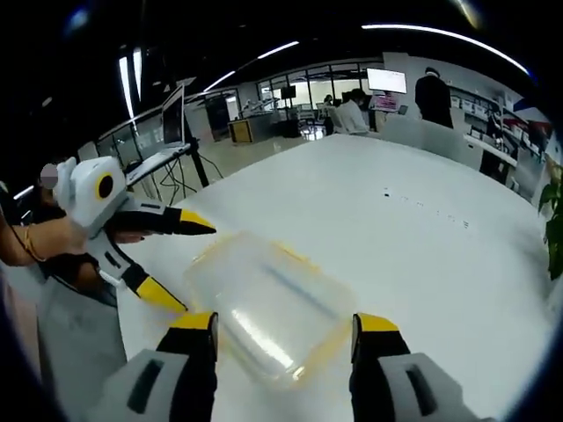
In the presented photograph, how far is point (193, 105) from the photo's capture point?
436.3cm

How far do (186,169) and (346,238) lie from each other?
405.5cm

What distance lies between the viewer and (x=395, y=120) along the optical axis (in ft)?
2.324

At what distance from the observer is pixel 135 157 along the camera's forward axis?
13.013 feet

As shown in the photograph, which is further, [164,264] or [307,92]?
[307,92]

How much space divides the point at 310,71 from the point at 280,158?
17.582 ft

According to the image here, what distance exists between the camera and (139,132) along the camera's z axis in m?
3.772

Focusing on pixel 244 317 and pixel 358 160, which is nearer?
pixel 244 317

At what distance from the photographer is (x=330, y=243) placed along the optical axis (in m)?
0.288

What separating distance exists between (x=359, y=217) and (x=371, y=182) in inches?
6.60

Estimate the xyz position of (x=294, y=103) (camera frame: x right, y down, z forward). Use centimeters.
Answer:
(34.3, -368.6, 464.6)

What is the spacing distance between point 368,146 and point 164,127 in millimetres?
957

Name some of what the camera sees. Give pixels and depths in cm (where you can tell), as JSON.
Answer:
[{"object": "clear plastic food container", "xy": [268, 304]}, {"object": "white table", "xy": [396, 220], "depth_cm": 30.5}]

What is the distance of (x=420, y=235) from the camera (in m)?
0.263

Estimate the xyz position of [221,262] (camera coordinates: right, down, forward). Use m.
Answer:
(-0.101, 0.060, 0.289)

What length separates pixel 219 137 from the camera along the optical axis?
5.186 metres

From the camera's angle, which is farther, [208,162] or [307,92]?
[307,92]

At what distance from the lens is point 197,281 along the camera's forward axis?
0.262 metres
